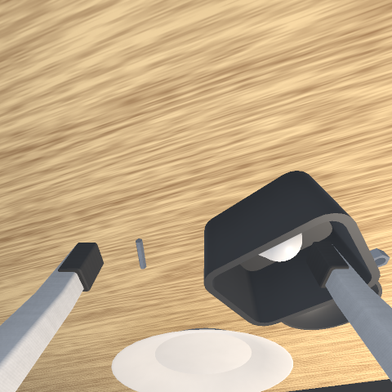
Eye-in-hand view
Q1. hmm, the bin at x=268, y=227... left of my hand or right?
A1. right

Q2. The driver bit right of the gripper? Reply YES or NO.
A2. NO

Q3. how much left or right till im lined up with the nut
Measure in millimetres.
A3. right: 159

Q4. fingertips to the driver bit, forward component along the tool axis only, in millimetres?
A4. 57

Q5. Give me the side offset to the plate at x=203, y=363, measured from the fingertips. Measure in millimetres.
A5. left: 8

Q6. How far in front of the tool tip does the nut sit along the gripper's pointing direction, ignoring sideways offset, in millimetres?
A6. 51

